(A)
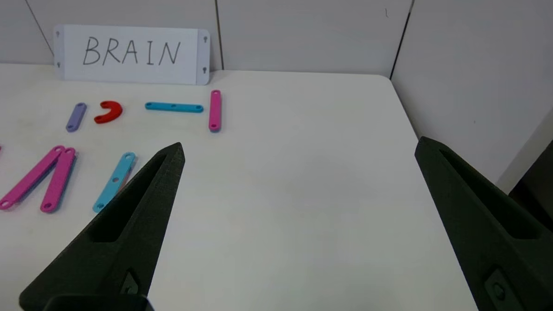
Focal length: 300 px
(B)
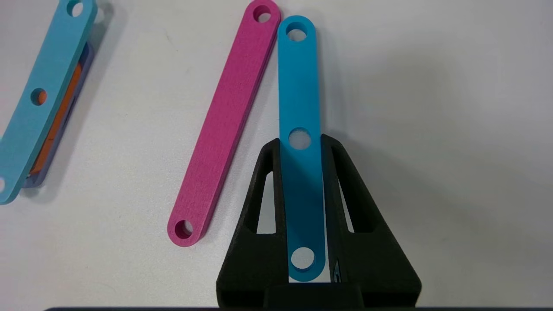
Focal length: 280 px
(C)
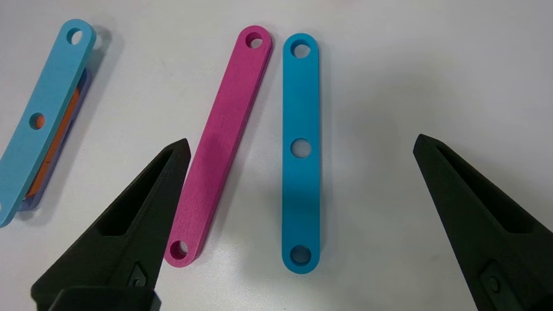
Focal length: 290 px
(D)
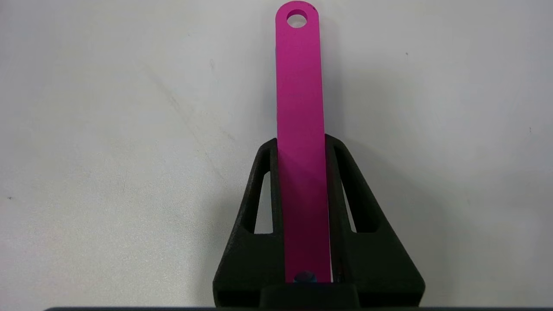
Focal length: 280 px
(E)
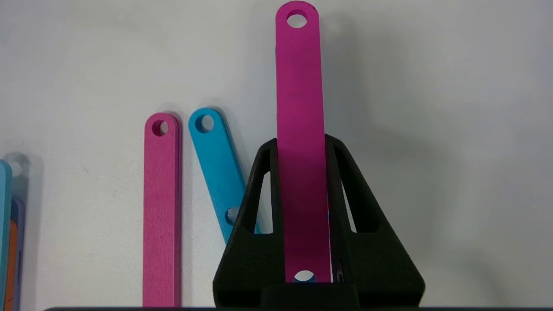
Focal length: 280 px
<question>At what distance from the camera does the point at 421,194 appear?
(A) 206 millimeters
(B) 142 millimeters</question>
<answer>B</answer>
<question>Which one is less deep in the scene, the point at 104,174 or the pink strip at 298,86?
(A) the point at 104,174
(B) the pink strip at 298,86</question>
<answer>B</answer>
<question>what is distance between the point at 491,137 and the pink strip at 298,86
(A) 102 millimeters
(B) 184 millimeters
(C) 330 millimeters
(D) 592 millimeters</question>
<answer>A</answer>
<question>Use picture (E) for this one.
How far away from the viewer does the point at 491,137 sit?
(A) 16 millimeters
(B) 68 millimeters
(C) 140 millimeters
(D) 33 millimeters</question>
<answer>C</answer>
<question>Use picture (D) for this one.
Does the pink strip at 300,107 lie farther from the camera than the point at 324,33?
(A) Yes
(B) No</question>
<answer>B</answer>
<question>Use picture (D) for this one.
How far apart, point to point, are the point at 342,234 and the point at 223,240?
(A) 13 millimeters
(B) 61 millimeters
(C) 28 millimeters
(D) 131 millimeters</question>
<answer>B</answer>
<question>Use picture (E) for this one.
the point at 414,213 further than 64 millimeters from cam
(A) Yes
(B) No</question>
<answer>A</answer>
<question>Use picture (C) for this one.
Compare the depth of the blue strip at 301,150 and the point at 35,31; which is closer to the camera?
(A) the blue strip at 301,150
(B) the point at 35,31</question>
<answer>A</answer>
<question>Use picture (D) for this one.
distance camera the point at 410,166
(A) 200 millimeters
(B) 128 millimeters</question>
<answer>B</answer>
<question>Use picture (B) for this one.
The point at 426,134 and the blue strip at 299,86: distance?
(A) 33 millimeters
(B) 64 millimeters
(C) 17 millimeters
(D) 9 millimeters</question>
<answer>B</answer>
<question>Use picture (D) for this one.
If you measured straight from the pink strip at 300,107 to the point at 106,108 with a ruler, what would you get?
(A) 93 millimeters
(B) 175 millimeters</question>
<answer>A</answer>
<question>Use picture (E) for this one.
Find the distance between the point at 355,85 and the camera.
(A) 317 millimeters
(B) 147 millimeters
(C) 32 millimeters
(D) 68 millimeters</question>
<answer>B</answer>
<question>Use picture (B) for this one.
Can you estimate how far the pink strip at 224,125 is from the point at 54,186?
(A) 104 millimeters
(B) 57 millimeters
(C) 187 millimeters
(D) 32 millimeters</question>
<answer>A</answer>
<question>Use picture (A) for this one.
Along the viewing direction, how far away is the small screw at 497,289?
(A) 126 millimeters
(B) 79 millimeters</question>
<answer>B</answer>
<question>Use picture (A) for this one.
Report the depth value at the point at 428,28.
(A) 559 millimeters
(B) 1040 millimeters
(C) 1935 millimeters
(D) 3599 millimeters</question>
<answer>A</answer>
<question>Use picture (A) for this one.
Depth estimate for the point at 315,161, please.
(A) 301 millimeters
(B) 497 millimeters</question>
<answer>B</answer>
